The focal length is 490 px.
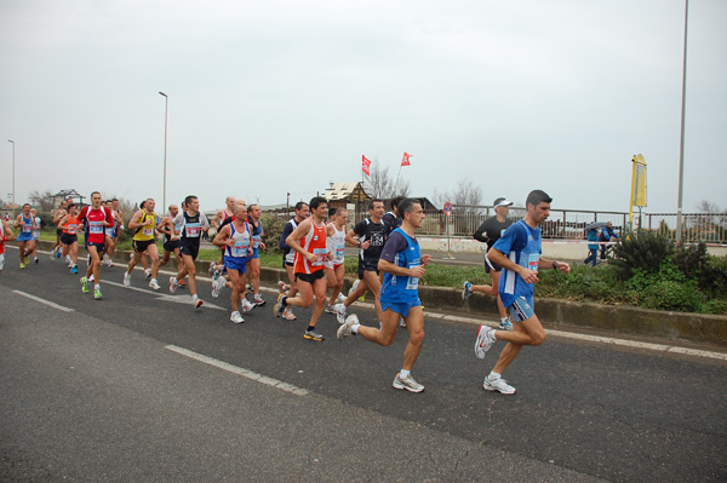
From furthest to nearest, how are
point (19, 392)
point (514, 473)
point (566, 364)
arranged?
point (566, 364)
point (19, 392)
point (514, 473)

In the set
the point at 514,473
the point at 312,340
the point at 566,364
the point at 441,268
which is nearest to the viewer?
the point at 514,473

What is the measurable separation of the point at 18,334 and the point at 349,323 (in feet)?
15.4

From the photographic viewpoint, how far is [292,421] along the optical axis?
12.5 feet

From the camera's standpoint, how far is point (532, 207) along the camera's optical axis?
14.9ft

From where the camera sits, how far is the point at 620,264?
782 cm

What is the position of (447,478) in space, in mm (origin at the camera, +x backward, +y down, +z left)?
(-2988, 1450, -514)

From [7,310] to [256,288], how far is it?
4.10 meters

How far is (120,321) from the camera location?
753cm

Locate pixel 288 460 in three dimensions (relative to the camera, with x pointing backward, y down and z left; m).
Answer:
(-3.22, 1.44, 0.49)

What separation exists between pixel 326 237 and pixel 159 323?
2867 mm

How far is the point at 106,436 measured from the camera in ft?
11.7

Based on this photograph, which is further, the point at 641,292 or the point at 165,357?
the point at 641,292

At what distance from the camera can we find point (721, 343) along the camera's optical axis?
19.8 ft

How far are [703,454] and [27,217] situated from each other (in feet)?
56.2

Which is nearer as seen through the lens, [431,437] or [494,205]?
[431,437]

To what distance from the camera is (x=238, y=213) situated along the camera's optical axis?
7.70m

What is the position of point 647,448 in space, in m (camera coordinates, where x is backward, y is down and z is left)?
(-3.39, 1.43, -1.97)

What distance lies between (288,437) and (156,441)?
939 mm

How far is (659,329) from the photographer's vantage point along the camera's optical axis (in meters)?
6.46

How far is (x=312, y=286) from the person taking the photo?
6586 mm

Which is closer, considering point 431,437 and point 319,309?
point 431,437

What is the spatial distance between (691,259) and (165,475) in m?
7.66
